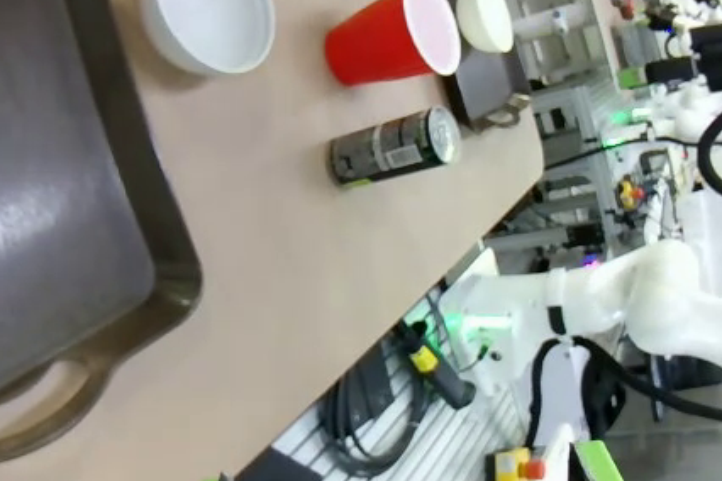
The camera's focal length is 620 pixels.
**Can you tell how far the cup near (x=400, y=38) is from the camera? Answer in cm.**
52.1 centimeters

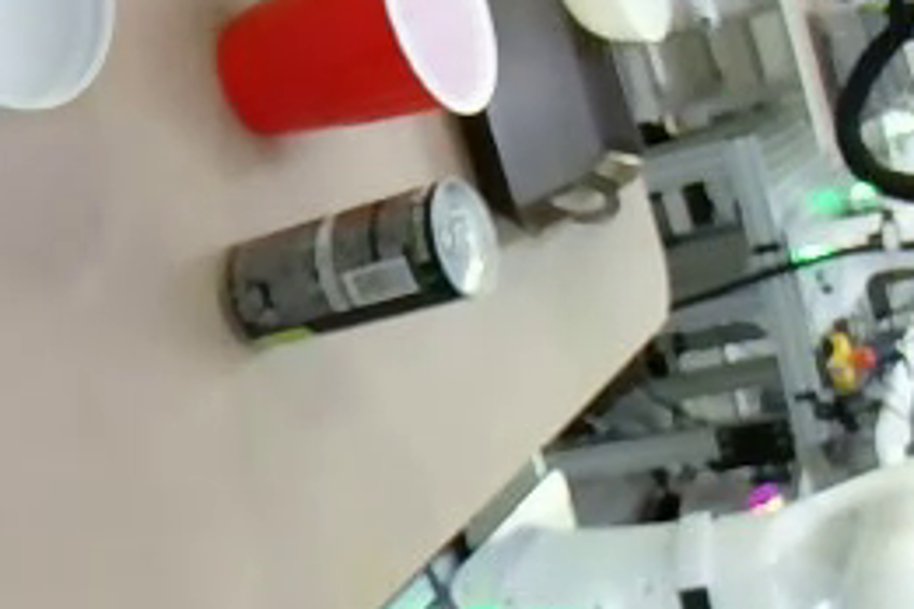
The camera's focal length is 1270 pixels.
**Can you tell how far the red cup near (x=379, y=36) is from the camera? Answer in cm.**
51.9 centimeters

